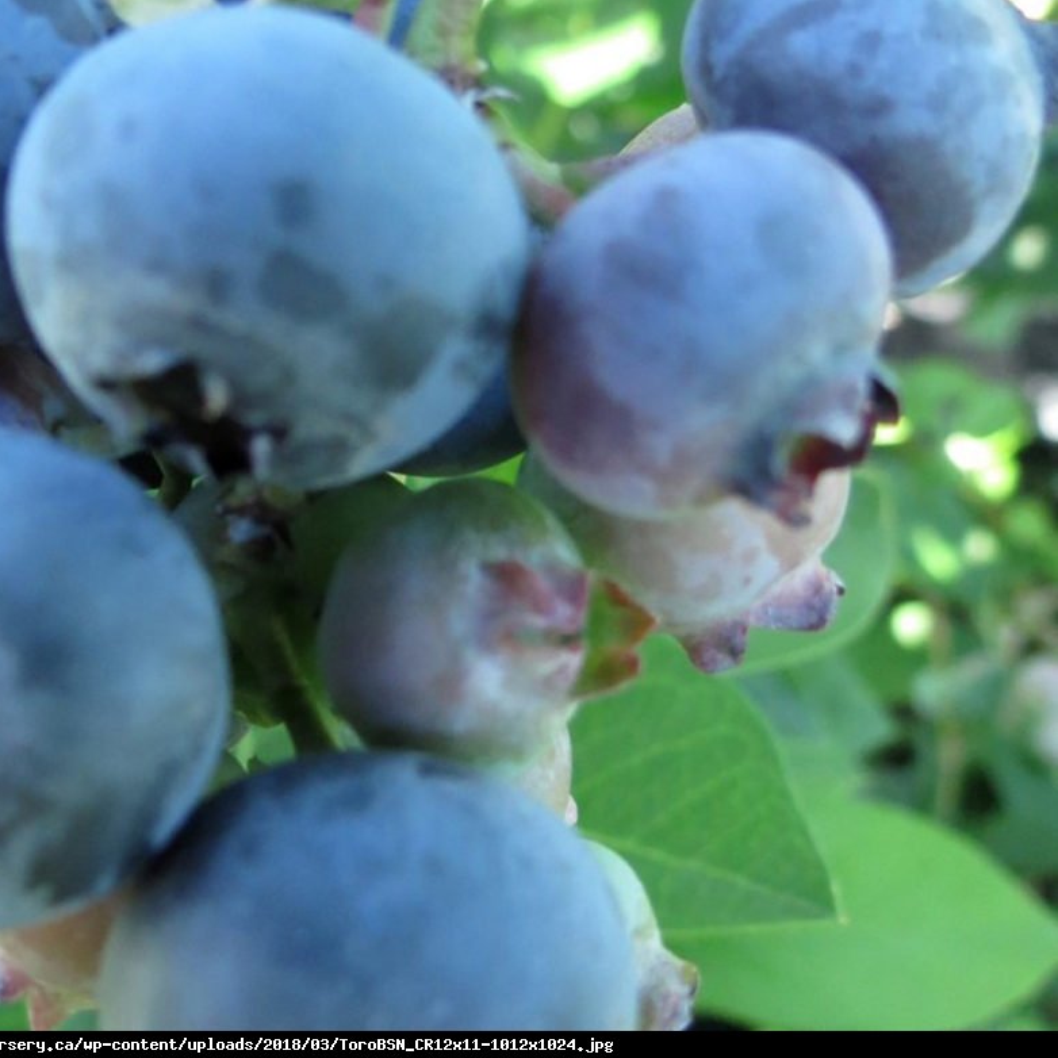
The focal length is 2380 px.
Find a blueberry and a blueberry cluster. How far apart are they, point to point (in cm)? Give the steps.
Blueberry: pixel (371, 909), depth ≈ 8.2 cm
Blueberry cluster: pixel (292, 403), depth ≈ 7.9 cm
Difference across the image ≈ 1.8 cm
Depth difference = 8.2 - 7.9 = 0.3 cm
Distance = sqrt(difference across the image^2 + depth difference^2) = sqrt(1.8^2 + 0.3^2) = 1.8 cm
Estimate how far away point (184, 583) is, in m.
0.082
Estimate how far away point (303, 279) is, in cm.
7.7
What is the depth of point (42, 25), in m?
0.094
